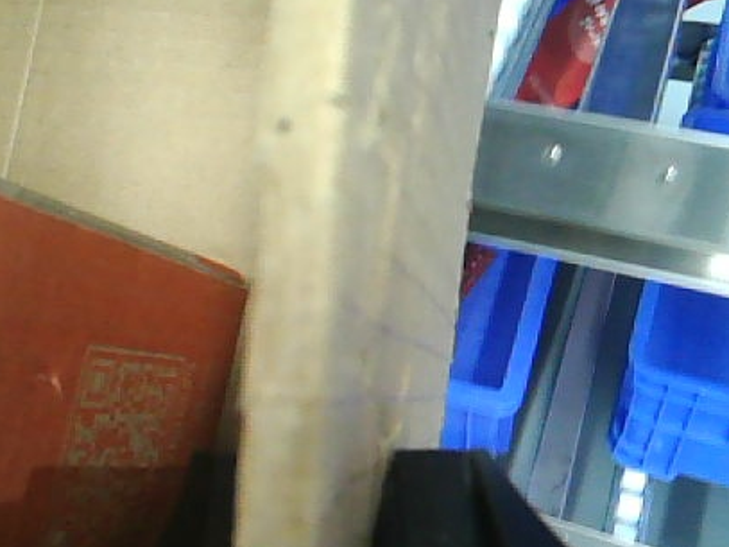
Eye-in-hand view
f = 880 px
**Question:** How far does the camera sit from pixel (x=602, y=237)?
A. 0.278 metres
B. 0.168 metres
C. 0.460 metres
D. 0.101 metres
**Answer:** C. 0.460 metres

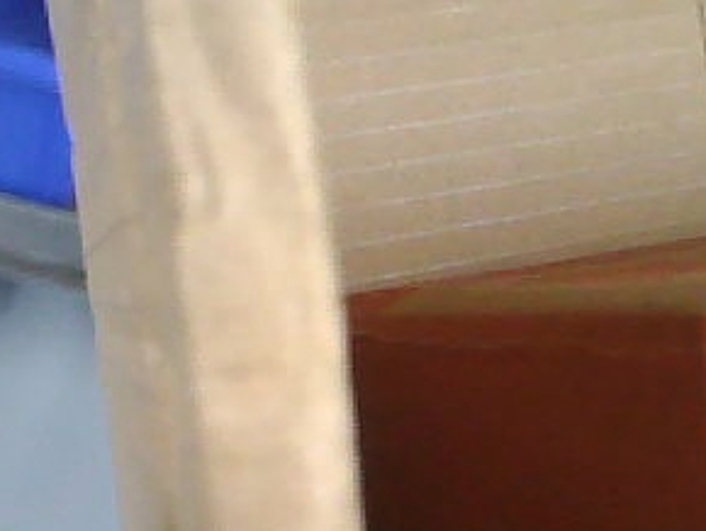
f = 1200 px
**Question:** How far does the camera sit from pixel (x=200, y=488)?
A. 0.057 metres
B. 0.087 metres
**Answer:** B. 0.087 metres

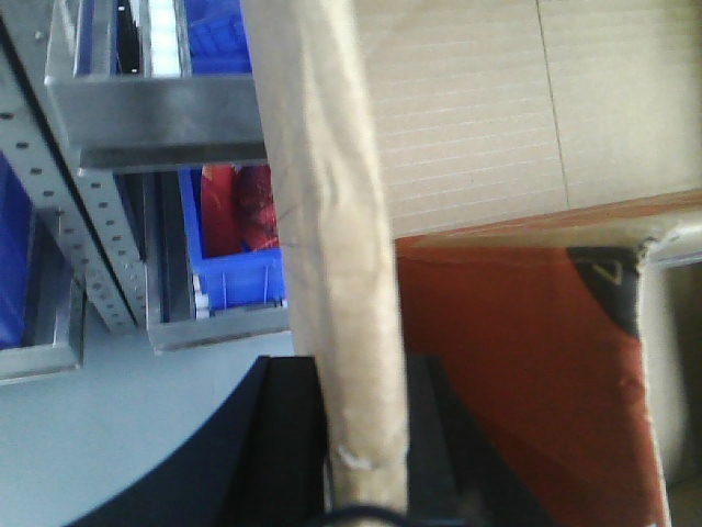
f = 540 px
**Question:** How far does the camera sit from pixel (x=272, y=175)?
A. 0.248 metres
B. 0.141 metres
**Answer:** B. 0.141 metres

